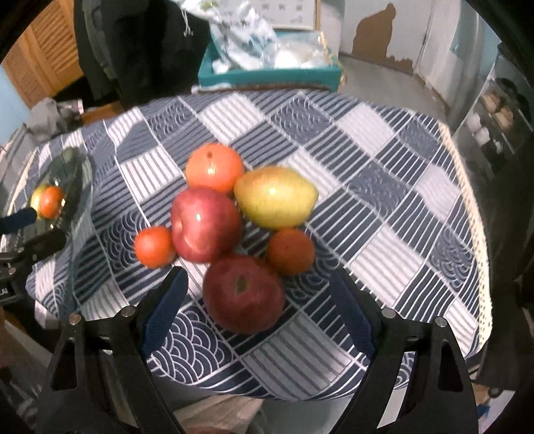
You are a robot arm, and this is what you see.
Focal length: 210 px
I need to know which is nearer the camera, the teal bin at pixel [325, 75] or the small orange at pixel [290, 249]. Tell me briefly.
The small orange is closer.
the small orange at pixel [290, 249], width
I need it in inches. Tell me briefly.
Around 1.7 inches, I'd say.
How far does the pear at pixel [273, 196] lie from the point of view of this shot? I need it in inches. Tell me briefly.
I'd estimate 7.0 inches.
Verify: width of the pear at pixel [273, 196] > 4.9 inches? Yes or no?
No
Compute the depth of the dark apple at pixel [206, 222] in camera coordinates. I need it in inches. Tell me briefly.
Around 6.4 inches.
